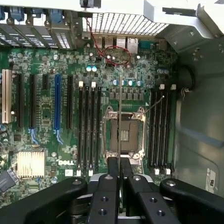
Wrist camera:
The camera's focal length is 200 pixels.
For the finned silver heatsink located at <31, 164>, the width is 0.05 m.
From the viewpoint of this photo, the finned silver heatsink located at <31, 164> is 0.34 m away.
